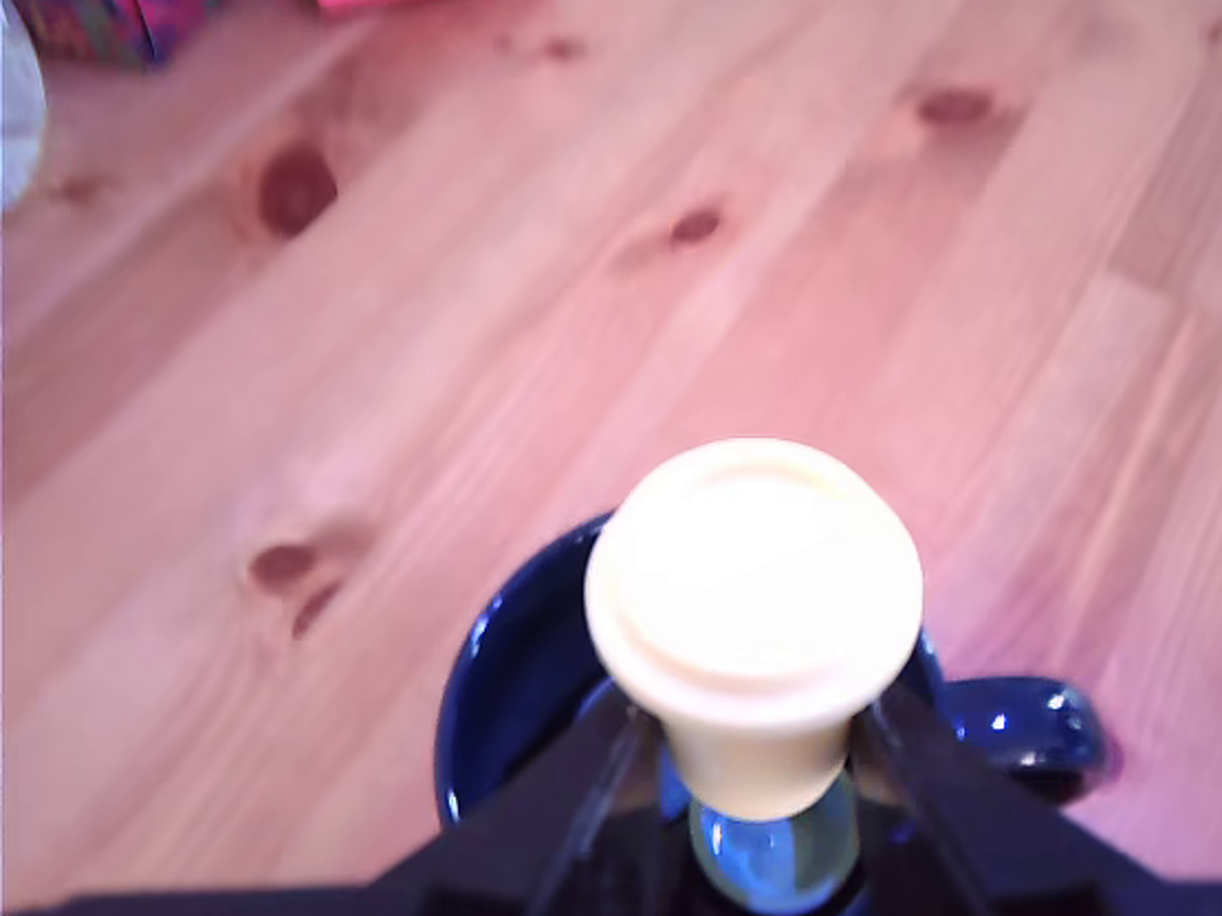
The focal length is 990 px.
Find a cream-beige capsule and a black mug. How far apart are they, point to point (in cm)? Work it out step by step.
Cream-beige capsule: pixel (754, 597), depth ≈ 10.3 cm
Black mug: pixel (496, 699), depth ≈ 17.1 cm
Gap across the image ≈ 4.9 cm
Depth gap = 17.1 - 10.3 = 6.8 cm
Total distance = √(gap across the image² + depth gap²) = √(4.9² + 6.8²) = 8.4 cm
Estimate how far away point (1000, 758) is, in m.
0.166
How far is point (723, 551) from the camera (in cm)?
10.7
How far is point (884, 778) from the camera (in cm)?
9.9
